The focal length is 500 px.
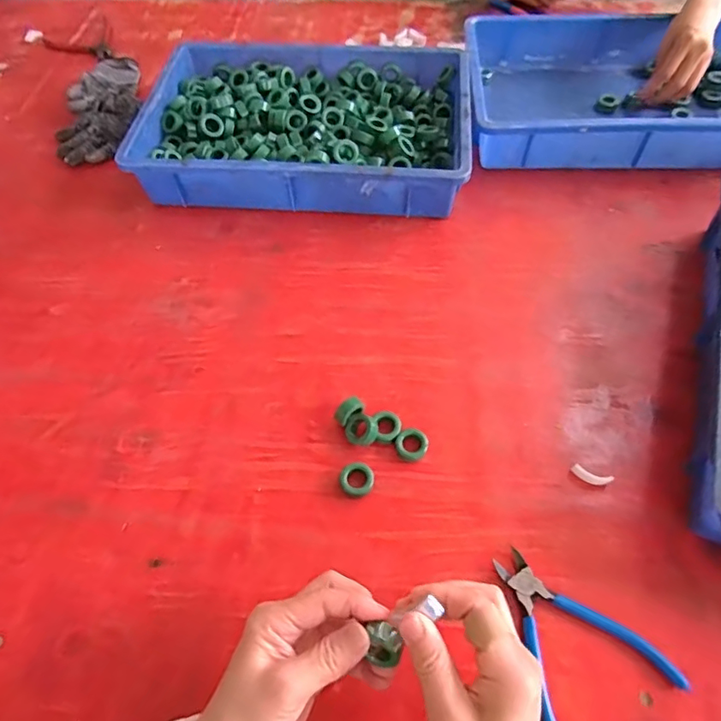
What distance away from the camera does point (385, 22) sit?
93.6 centimetres

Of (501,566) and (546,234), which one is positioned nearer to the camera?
(501,566)

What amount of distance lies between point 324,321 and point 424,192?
20.5cm

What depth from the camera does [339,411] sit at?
481mm

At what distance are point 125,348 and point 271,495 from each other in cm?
24.5

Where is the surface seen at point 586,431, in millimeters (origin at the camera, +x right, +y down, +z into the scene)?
(221, 69, 492)

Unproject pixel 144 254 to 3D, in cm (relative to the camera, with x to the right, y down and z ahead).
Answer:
(-27.3, -13.4, 63.6)

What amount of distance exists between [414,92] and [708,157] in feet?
1.339

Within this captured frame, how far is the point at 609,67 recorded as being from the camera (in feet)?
2.701

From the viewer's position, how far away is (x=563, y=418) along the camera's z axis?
49.9 centimetres

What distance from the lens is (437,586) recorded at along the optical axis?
31.3 centimetres

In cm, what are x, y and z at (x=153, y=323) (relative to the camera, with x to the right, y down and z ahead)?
(-23.8, -4.3, 57.8)

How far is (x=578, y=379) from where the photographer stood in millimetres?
521

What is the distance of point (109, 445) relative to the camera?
496mm

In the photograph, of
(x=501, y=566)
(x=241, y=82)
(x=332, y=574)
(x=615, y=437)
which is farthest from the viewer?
(x=241, y=82)

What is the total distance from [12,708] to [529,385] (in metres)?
0.517

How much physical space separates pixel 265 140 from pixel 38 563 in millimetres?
526

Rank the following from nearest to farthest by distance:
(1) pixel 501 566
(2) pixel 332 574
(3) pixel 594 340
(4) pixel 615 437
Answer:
(2) pixel 332 574 < (1) pixel 501 566 < (4) pixel 615 437 < (3) pixel 594 340

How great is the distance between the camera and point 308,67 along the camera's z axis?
29.76 inches

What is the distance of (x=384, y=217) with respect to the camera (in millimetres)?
661

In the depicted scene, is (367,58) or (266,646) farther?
(367,58)

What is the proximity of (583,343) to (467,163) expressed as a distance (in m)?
0.247

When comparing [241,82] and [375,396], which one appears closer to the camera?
[375,396]
